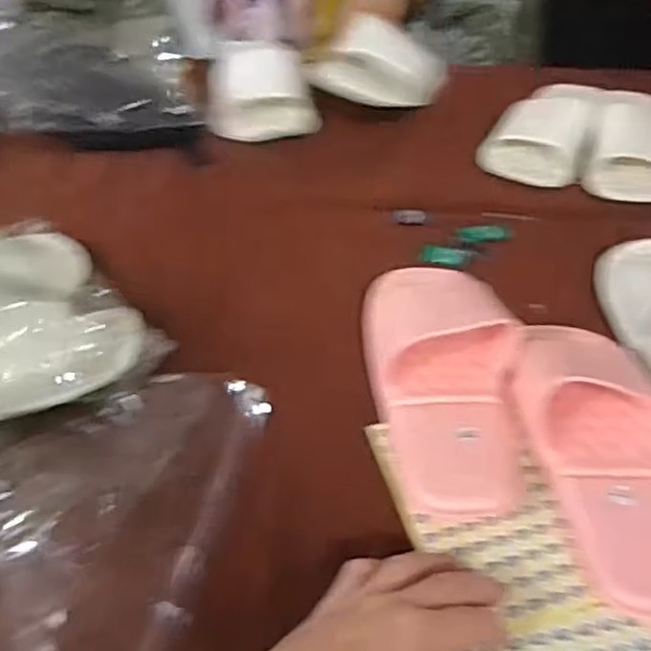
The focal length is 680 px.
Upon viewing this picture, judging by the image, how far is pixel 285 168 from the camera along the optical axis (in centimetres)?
73.7

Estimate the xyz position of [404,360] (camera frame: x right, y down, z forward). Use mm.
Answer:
(58, 26, 500)

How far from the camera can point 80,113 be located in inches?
29.29

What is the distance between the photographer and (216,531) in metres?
0.420

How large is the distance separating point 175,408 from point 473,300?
0.783ft

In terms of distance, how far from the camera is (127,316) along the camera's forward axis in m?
0.532

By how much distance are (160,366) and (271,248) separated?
0.611 ft

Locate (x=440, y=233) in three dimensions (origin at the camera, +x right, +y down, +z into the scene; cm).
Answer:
(11.2, -8.9, 66.3)

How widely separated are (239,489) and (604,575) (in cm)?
23.6

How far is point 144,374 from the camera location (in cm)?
50.6

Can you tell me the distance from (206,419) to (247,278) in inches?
6.68

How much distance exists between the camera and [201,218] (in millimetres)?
677

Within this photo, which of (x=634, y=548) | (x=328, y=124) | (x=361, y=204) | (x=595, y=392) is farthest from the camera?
(x=328, y=124)

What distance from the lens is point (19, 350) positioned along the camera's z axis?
47.0 cm

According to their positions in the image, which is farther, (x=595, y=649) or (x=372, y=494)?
(x=372, y=494)

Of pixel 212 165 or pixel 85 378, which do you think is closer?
pixel 85 378

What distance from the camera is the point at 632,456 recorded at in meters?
0.456

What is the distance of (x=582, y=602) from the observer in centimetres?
39.1

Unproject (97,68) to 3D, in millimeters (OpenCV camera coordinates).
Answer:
(-254, -286, 763)

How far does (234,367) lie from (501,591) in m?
0.253

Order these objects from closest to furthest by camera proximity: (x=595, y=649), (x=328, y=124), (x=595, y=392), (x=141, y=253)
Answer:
(x=595, y=649)
(x=595, y=392)
(x=141, y=253)
(x=328, y=124)

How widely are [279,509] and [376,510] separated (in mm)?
61
